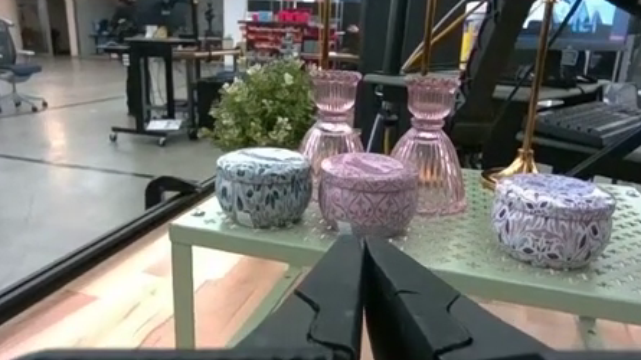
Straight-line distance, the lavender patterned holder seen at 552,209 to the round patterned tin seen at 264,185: 18 centimeters.
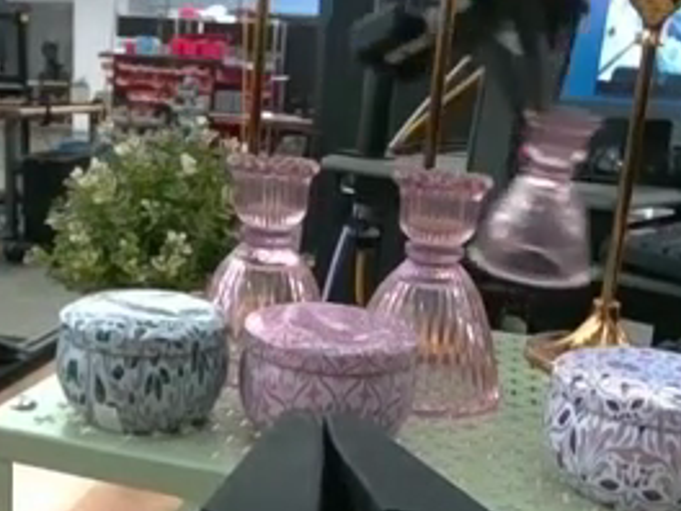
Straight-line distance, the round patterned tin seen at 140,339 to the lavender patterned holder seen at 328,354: 7 centimeters.
